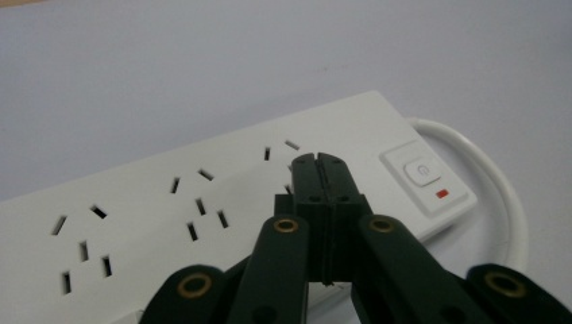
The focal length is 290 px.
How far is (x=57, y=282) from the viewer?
3.96 inches

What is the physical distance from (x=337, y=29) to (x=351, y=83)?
7.4 cm

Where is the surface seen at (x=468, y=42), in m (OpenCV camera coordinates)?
(0.171, -0.112, 0.273)

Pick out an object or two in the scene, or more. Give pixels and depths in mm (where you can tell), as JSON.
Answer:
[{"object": "white cable", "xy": [503, 193]}, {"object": "square switch", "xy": [424, 173], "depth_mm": 144}, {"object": "white power strip", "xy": [203, 203], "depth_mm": 124}]

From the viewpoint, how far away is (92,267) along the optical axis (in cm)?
10.5

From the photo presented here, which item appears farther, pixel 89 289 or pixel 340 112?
pixel 340 112

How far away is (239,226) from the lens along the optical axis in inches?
4.69

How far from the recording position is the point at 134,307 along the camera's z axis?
0.10 meters

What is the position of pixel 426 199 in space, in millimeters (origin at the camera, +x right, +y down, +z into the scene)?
(65, 17, 134)

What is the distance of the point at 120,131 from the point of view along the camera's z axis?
0.17 meters

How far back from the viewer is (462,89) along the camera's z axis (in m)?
0.23

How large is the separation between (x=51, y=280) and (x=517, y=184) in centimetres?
23.9

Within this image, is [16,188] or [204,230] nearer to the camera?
[204,230]

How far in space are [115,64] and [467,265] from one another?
0.821 feet

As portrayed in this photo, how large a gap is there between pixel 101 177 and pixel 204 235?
5.3 cm

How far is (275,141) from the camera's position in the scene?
147mm

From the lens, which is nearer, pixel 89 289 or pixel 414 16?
pixel 89 289

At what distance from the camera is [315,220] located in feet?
0.27
